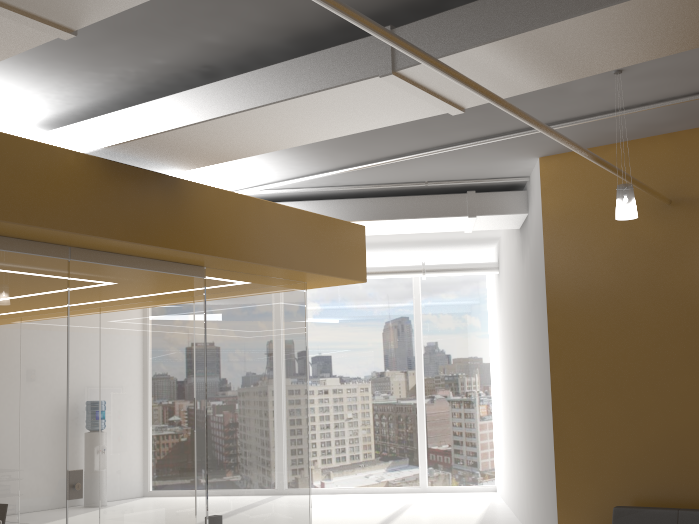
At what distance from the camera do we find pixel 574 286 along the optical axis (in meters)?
9.59

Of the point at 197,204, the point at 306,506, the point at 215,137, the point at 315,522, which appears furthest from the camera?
the point at 315,522

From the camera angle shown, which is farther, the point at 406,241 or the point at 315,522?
the point at 406,241

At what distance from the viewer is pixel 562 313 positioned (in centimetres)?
964

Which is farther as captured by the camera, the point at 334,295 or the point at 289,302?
the point at 334,295

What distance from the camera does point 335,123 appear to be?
22.9 feet

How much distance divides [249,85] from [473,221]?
209 inches

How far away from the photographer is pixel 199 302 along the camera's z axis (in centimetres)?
909

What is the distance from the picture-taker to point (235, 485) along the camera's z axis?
9199mm

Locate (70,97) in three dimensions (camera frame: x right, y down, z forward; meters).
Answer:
(-2.39, -1.40, 7.61)

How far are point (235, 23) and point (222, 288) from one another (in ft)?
12.2

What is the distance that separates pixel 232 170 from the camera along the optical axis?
1013cm

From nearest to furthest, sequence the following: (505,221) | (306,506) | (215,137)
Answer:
1. (215,137)
2. (306,506)
3. (505,221)

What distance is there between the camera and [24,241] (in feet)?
24.4

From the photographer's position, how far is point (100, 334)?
799 centimetres

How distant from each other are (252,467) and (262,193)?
351 cm

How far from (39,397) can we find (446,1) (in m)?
4.55

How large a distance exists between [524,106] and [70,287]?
4407 millimetres

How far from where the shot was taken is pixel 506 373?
14.5 meters

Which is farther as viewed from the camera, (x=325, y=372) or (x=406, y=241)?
(x=325, y=372)

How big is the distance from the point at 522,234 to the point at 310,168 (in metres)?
3.24

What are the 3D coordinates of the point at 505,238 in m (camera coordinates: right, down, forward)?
(2.44, -0.36, 14.00)

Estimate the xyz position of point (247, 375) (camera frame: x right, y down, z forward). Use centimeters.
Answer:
(-111, 123, 956)
